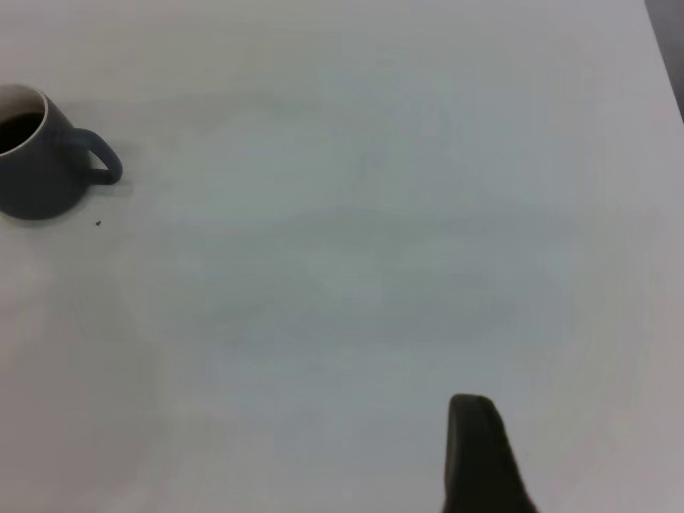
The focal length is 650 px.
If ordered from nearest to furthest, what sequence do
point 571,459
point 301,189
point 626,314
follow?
1. point 571,459
2. point 626,314
3. point 301,189

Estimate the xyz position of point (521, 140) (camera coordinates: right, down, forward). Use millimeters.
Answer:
(172, -113, 609)

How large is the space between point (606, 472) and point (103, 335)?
0.390 m

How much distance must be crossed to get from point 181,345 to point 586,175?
0.381 metres

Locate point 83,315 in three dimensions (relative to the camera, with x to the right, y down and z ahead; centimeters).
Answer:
(-20.5, 4.4, 53.2)

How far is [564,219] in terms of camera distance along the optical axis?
563 millimetres

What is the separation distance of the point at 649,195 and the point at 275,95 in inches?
14.14

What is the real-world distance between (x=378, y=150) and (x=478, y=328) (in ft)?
0.650

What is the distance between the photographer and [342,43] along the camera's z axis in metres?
0.684

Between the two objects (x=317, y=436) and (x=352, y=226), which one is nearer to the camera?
(x=317, y=436)

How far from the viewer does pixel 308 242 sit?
0.561 m

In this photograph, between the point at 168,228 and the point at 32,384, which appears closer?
the point at 32,384

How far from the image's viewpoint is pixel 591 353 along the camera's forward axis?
0.502 meters

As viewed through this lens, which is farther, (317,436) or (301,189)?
(301,189)

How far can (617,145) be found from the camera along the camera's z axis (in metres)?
0.602

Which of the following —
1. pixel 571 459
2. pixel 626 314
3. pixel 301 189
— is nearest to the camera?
pixel 571 459

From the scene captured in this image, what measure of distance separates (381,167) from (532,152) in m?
0.140

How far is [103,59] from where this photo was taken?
683 mm

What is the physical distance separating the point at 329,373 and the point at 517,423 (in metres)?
0.143

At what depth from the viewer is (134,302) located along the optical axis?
1.759ft

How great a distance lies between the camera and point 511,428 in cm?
47.4

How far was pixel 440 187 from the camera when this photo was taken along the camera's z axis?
58.5cm

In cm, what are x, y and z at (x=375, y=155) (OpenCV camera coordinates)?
(3.7, -10.0, 60.6)
